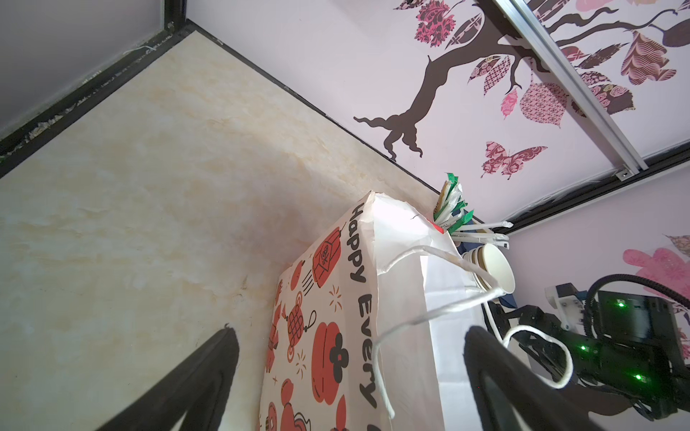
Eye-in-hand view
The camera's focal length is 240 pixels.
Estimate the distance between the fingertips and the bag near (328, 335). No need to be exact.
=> 13 centimeters.
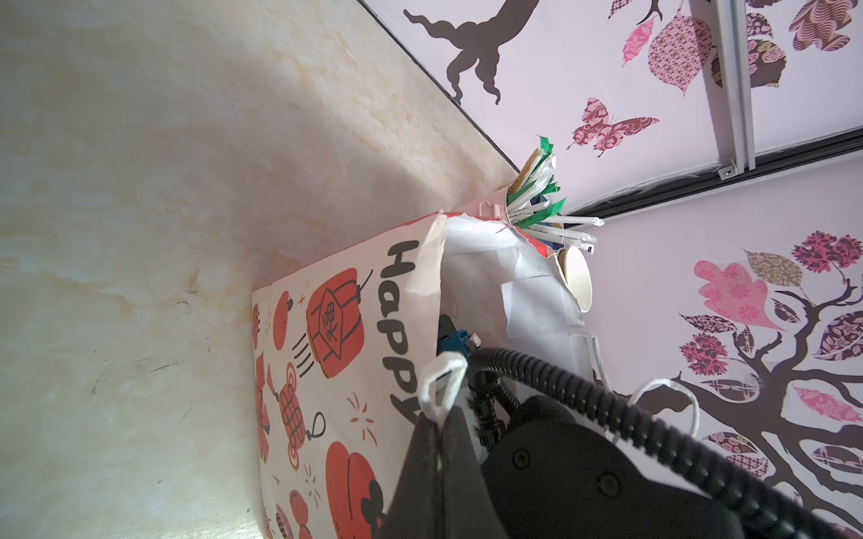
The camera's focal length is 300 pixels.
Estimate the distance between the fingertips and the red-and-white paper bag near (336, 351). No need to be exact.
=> 8 centimeters.
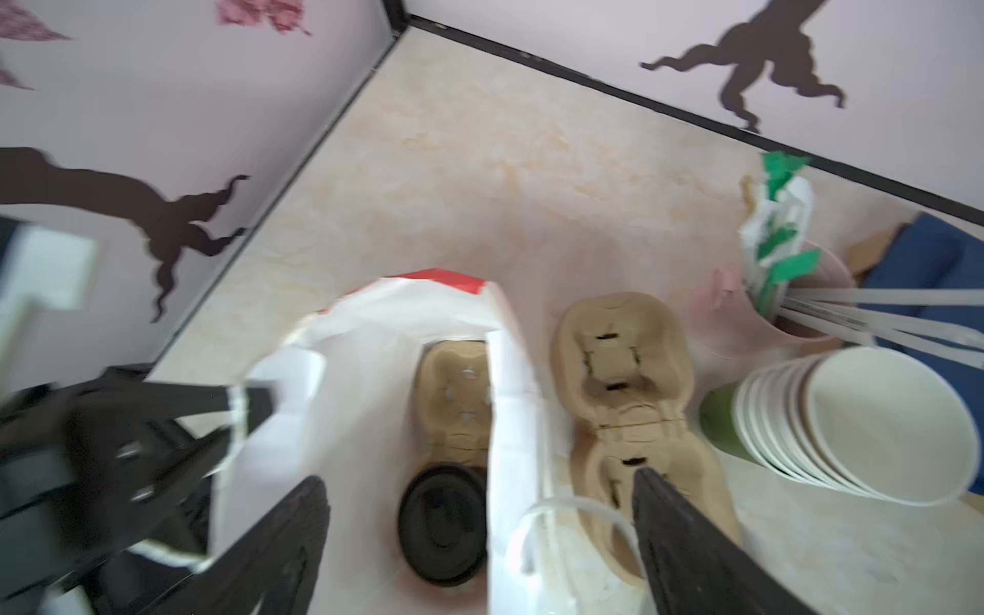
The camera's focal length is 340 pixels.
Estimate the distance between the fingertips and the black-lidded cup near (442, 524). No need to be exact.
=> 25 centimeters.
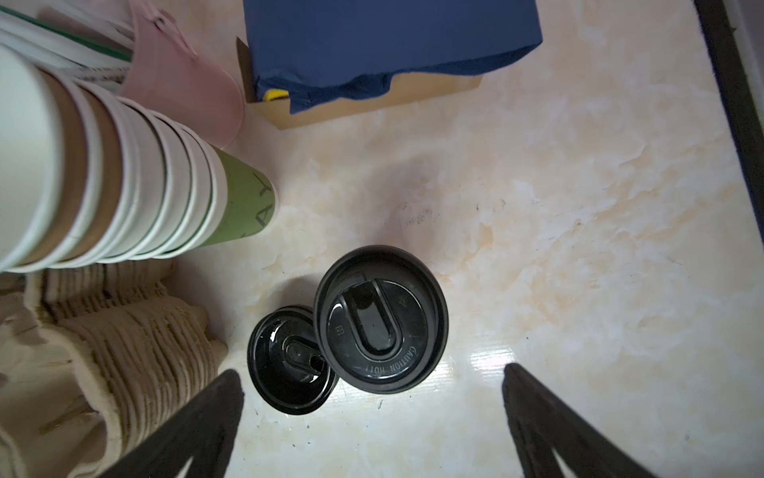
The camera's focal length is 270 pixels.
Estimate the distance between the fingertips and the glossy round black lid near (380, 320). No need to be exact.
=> 7 centimeters.
